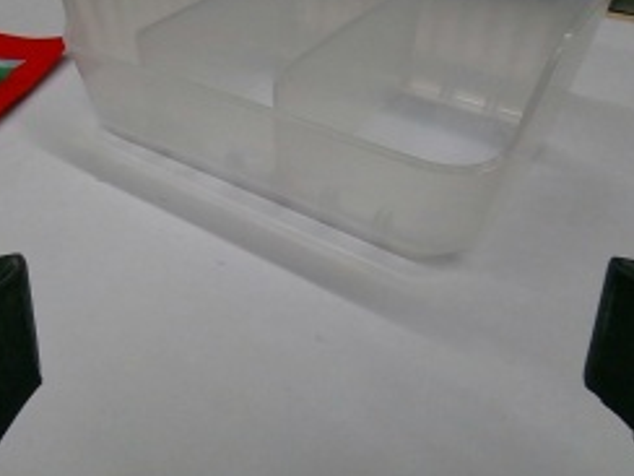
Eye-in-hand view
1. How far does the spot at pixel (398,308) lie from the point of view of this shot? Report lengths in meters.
The depth is 0.214 m.
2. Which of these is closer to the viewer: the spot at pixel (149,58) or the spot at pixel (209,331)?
The spot at pixel (209,331) is closest.
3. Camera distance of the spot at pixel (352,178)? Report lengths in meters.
I'd say 0.216 m.
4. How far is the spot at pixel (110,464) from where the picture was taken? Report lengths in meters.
Approximately 0.165 m.
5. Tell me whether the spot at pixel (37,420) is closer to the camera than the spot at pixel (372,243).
yes
